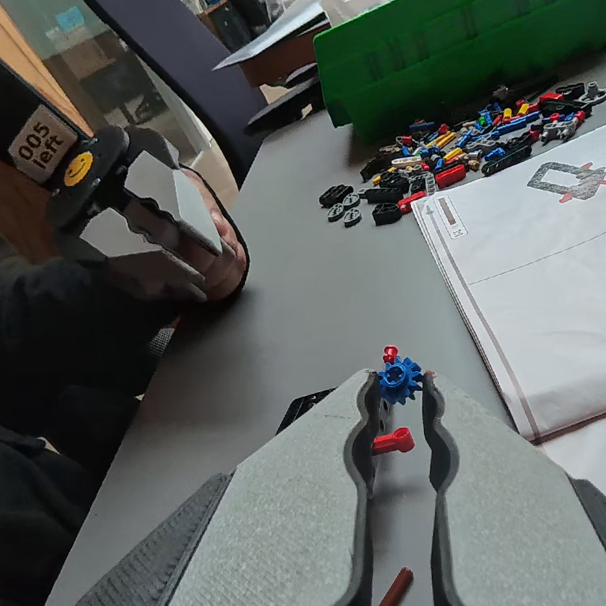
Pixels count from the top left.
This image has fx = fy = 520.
What distance is the surface at (x=157, y=58) from the camera at in inches? Tell me briefly.
Answer: Roughly 49.8 inches.
The surface at (x=332, y=218) closer than 50 inches to the lens? (Y/N)
Answer: Y
From this vantage point, how far off is the surface at (x=512, y=437) in inches? Answer in a sentence.
Answer: The camera is 3.8 inches from the surface at (x=512, y=437).
